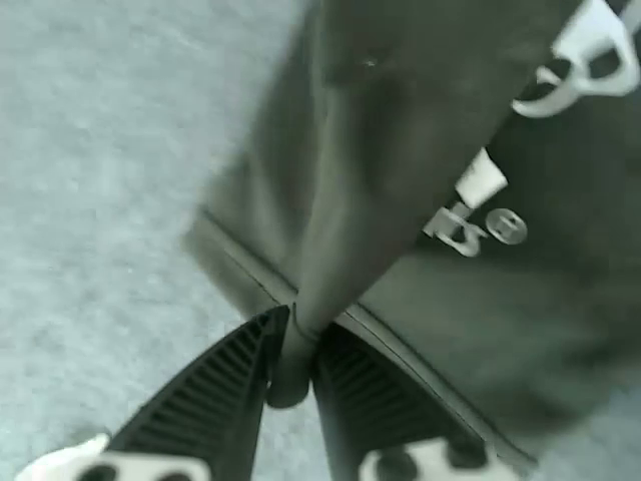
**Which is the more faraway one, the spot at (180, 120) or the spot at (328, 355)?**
spot at (180, 120)

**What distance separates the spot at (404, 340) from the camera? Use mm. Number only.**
181

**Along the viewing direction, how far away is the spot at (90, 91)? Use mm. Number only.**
222

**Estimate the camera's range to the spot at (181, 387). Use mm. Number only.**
95

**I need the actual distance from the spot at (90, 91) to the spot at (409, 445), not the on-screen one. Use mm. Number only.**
220

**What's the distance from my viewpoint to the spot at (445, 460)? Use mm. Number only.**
74

